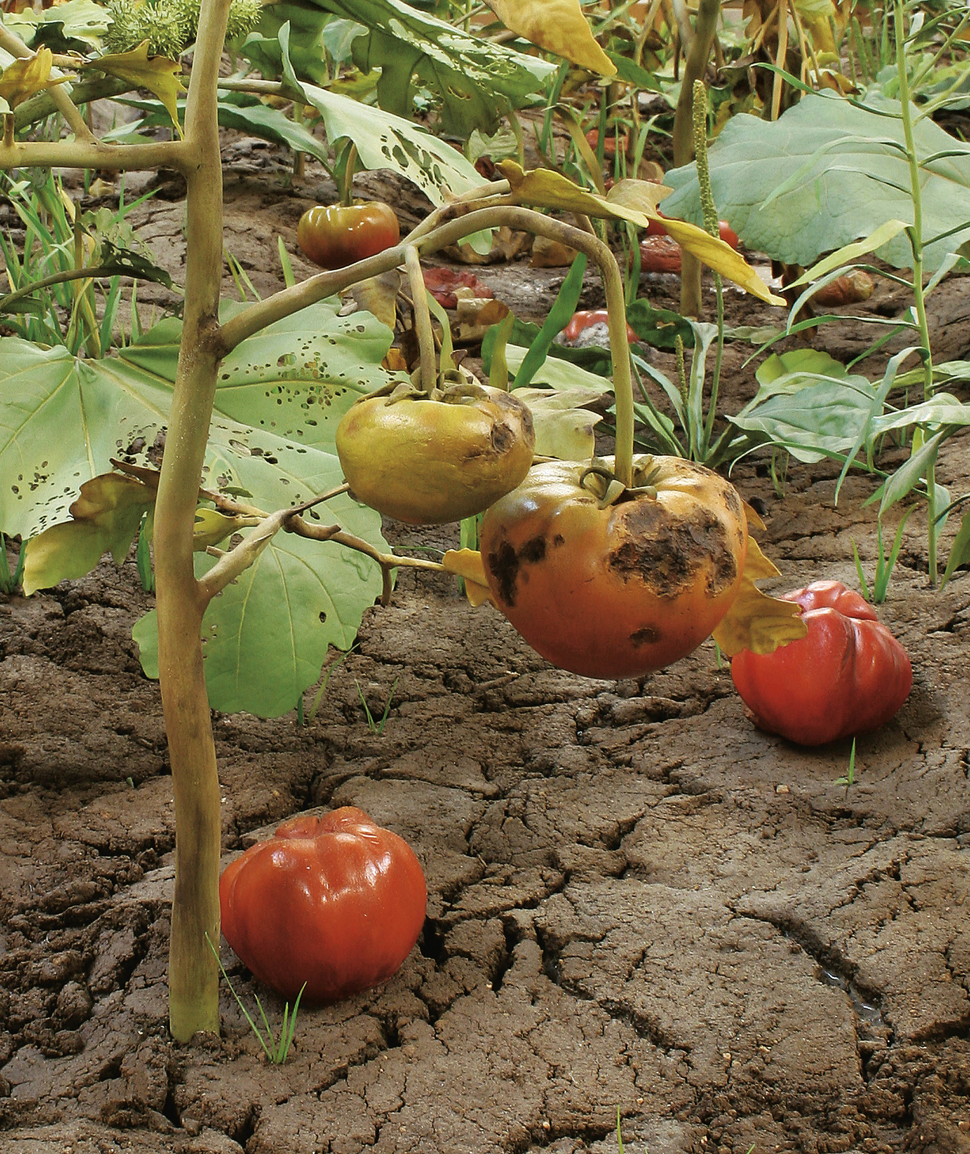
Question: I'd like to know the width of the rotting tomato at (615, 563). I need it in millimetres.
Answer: 97 mm.

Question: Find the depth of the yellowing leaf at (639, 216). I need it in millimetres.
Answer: 551 mm.

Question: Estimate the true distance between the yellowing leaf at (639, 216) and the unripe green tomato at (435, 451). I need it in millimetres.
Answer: 111 mm.

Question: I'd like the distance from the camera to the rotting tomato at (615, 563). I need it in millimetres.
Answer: 576 mm.

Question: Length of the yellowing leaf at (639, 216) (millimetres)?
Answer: 113 mm.

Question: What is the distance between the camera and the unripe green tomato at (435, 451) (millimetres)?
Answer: 535 mm.

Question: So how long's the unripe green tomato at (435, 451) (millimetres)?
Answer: 67 mm.

